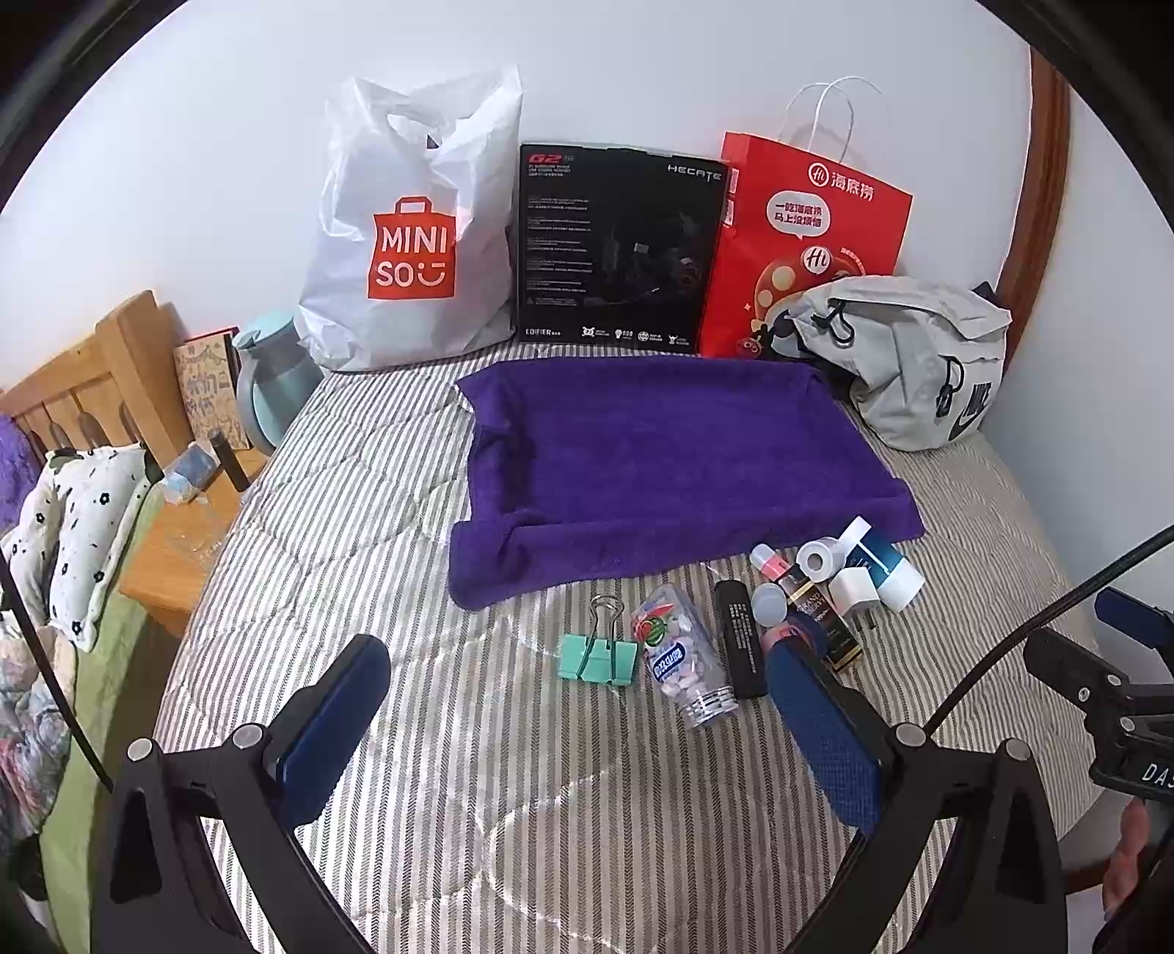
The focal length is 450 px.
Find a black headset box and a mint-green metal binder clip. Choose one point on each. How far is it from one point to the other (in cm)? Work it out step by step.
Black headset box: pixel (617, 230), depth ≈ 39.6 cm
Mint-green metal binder clip: pixel (585, 657), depth ≈ 24.1 cm
Gap across the image ≈ 36.8 cm
Depth gap = 39.6 − 24.1 = 15.5 cm
Straight-line distance = √(gap across the image² + depth gap²) = √(36.8² + 15.5²) = 39.9 cm
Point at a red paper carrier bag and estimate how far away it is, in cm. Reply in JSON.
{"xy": [805, 220], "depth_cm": 35.1}
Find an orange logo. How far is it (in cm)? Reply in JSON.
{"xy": [413, 256], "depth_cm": 34.5}
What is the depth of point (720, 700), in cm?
20.8
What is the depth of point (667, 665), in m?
0.228
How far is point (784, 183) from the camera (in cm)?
32.4
